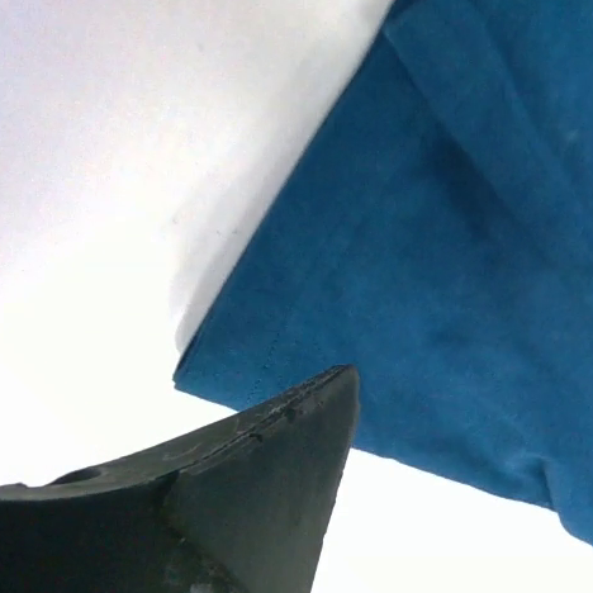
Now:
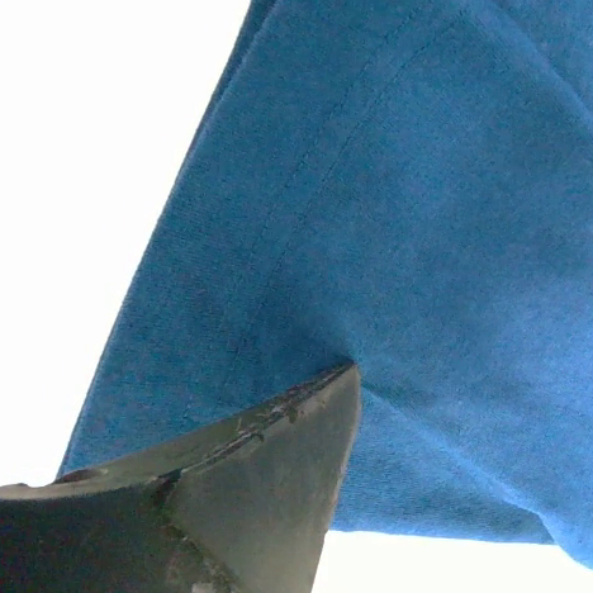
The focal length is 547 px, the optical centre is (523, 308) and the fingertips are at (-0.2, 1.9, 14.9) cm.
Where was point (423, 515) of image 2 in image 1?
[442, 454]
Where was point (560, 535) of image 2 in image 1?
[557, 497]
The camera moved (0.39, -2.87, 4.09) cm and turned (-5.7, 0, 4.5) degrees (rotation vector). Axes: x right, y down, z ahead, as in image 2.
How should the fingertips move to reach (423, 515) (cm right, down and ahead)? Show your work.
Same point in image 1: (442, 454)
Lens distortion: small
Corrected for the turn = (442, 454) rotated by (5.7, 0, -4.5) degrees = (453, 403)
Shift in y = 403 − 515 = -112 px
Pixels from centre = 403 − 308 = 95 px
Depth = (focal length × move down − pixels from centre × move ahead) ÷ shift = (547 × (-2.87) − 95 × 4.09) ÷ (-112) = (-1569.89 − 388.55) ÷ (-112) = -1958.44 ÷ (-112) = 17.5 cm
Right of the camera = (x − centre x) × depth ÷ focal length = (423 − 523) × 17.5 ÷ 547 = -3.2 cm
Down from the camera = (y − centre y) × depth ÷ focal length = (515 − 308) × 17.5 ÷ 547 = 6.6 cm
From the fingertips = (right, down, depth) − fingertips = (-3.2, 6.6, 17.5) − (-0.2, 1.9, 14.9) = (-3.0, 4.7, 2.6) cm
Between the fingers? no
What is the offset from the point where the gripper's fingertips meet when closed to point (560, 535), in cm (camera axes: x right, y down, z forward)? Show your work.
Same point in image 1: (557, 497)
Lens distortion: small
Corrected for the turn = (557, 497) rotated by (5.7, 0, -4.5) degrees = (568, 435)
Shift in y = 435 − 535 = -100 px
Pixels from centre = 435 − 308 = 127 px
Depth = (focal length × move down − pixels from centre × move ahead) ÷ shift = (547 × (-2.87) − 127 × 4.09) ÷ (-100) = (-1569.89 − 519.43) ÷ (-100) = -2089.32 ÷ (-100) = 20.9 cm
Right of the camera = (x − centre x) × depth ÷ focal length = (560 − 523) × 20.9 ÷ 547 = 1.4 cm
Down from the camera = (y − centre y) × depth ÷ focal length = (535 − 308) × 20.9 ÷ 547 = 8.7 cm
From the fingertips = (right, down, depth) − fingertips = (1.4, 8.7, 20.9) − (-0.2, 1.9, 14.9) = (1.6, 6.8, 6.0) cm
Between the fingers? no
